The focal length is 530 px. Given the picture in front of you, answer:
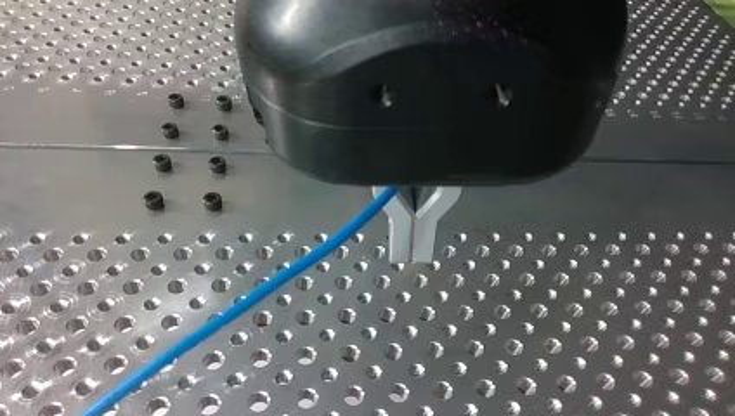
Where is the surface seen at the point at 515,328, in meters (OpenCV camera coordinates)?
(0.071, 0.052, 0.263)

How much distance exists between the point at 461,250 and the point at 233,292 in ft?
0.408

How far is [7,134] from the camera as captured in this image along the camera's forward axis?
306mm

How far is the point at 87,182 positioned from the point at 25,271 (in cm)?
6.1

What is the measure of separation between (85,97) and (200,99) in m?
0.070

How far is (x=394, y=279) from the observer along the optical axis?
27.3 cm

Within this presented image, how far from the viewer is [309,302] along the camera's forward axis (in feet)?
0.844

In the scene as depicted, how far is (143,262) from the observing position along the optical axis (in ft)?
0.853

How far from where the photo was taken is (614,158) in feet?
1.213

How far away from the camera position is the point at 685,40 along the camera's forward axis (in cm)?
51.3

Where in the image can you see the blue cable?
[260,293]

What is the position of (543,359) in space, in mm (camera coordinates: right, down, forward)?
(81, 65, 253)

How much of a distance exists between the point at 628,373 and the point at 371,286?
130 millimetres

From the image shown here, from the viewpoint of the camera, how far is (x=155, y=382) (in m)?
0.221

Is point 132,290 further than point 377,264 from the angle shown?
No

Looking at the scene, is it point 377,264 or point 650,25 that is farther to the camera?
point 650,25

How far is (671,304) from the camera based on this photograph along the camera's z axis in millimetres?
290
